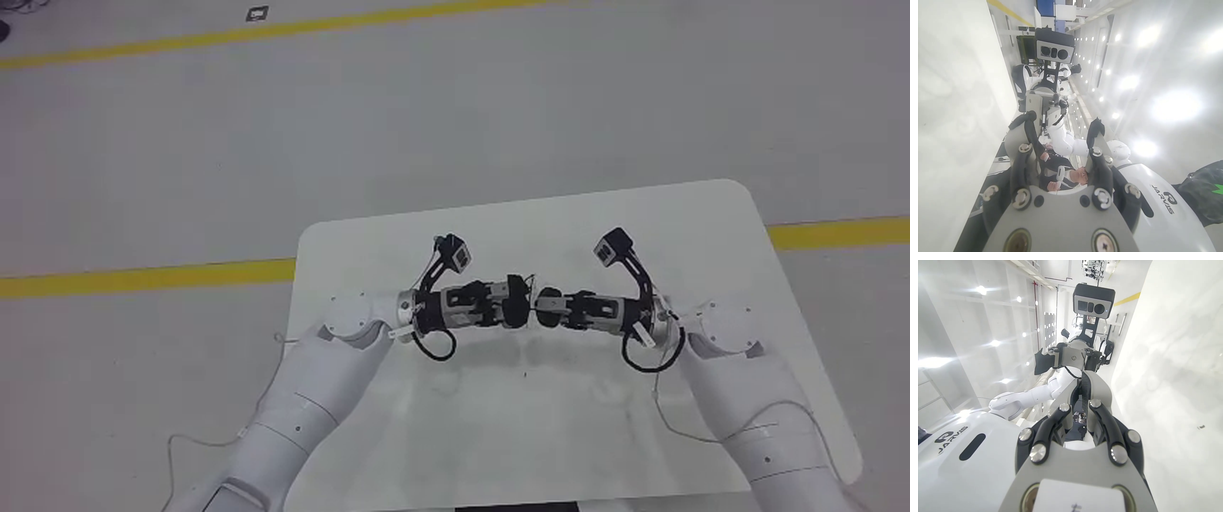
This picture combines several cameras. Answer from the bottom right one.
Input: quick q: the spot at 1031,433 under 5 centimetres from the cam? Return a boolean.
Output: False
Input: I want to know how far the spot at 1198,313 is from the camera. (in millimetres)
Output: 211 millimetres
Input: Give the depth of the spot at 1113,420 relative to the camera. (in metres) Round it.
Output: 0.08 metres
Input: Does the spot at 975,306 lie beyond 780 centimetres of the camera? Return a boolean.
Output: False
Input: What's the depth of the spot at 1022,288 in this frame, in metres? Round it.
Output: 5.10 metres
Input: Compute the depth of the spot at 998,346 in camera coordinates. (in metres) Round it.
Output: 4.38 metres
